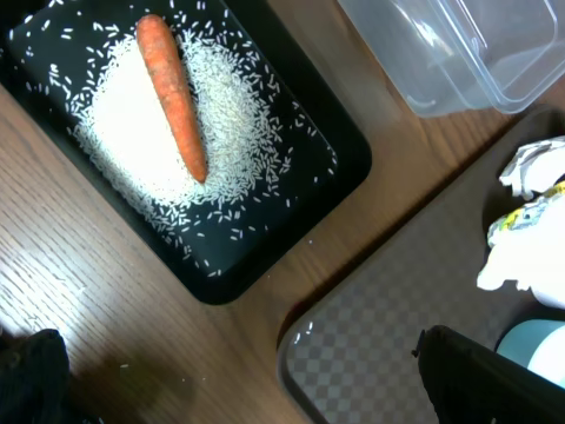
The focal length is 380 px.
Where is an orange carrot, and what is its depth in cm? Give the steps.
Location: (158, 47)
Opposite edges: (161, 104), (190, 93)
Span in pixels = sqrt((190 - 161)^2 + (104 - 93)^2) = 31 px
True span: about 2.3 cm
Depth = focal length * true span / span in pixels = 380 * 2.3 / 31 = 28.2 cm
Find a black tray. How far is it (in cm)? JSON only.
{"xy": [330, 146], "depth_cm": 34.3}
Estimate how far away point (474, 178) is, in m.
0.384
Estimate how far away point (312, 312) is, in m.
0.347
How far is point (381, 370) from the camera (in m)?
0.370
